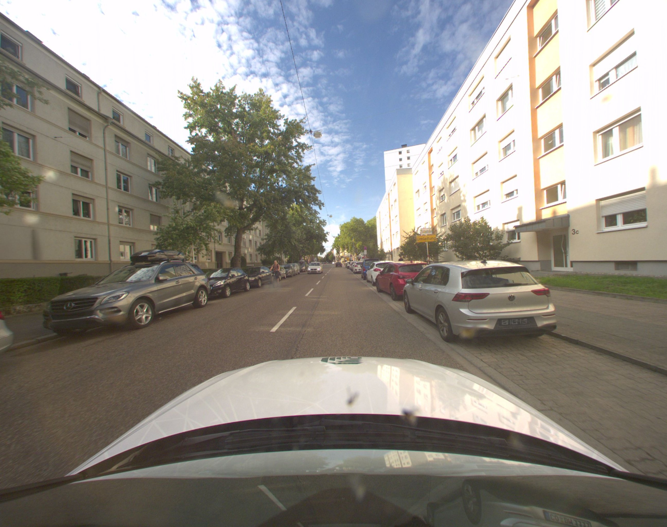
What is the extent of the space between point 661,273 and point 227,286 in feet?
54.8

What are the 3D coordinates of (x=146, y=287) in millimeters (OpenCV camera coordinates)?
(-5131, 663, 6689)

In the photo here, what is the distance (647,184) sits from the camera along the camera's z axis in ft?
28.1

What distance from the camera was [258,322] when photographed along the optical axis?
21.6 feet

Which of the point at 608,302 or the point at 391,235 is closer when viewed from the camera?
the point at 608,302

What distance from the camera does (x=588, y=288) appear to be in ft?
25.7

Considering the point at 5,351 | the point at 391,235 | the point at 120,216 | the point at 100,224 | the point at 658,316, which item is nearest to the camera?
the point at 5,351

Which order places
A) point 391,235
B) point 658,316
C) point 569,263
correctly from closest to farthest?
point 658,316
point 569,263
point 391,235

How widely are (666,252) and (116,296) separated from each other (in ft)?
53.1

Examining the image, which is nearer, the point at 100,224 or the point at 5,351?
the point at 5,351

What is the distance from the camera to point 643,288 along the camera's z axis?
6.90m

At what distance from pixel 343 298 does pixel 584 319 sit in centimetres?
713

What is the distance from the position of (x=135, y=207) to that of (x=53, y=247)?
7.96 meters

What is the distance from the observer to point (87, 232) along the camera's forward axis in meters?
18.5

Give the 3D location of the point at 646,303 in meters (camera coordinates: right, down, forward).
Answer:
(7.43, 0.98, 6.02)

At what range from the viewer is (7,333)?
12.9 feet

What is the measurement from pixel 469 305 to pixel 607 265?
10706 mm

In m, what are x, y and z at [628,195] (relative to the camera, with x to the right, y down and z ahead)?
(10.85, -2.44, 9.33)

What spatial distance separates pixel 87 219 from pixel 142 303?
64.2 feet

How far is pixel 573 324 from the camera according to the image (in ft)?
16.0

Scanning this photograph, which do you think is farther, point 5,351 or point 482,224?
point 482,224

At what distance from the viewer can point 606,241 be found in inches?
395

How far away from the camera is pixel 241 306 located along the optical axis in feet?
29.4
